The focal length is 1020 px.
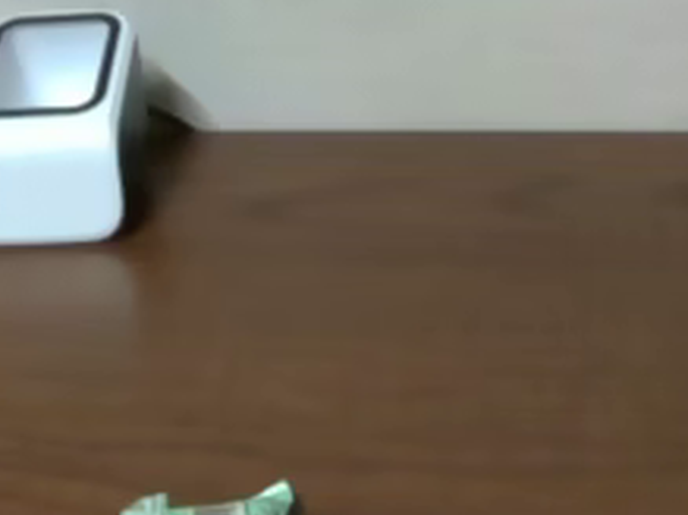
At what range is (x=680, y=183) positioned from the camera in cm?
54.0

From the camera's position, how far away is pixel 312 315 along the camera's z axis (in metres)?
0.45

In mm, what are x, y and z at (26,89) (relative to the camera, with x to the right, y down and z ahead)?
(-158, -83, 502)

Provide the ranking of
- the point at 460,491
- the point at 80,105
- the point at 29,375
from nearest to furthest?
the point at 460,491 < the point at 29,375 < the point at 80,105

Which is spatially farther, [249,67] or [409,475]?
[249,67]

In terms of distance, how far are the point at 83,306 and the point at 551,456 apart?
0.727 ft

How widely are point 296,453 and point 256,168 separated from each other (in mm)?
247

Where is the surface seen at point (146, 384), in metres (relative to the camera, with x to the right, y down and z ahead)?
(-0.080, 0.052, 0.409)

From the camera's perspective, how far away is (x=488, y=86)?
59.0cm

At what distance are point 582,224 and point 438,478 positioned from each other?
0.20 meters

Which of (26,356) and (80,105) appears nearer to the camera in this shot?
(26,356)

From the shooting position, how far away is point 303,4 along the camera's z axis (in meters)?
0.58

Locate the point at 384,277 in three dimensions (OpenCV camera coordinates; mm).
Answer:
(18, 10, 471)

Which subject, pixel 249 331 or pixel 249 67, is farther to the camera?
pixel 249 67

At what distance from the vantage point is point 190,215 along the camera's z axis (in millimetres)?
535

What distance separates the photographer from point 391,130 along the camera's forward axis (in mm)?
613

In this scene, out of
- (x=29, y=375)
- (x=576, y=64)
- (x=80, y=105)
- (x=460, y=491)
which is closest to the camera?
(x=460, y=491)

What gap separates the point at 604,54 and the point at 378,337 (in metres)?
0.24

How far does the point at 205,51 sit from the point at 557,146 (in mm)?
210

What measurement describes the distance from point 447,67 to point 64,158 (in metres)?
0.23

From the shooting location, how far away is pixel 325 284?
468 mm

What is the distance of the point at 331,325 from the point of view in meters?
0.44

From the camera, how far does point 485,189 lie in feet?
1.78
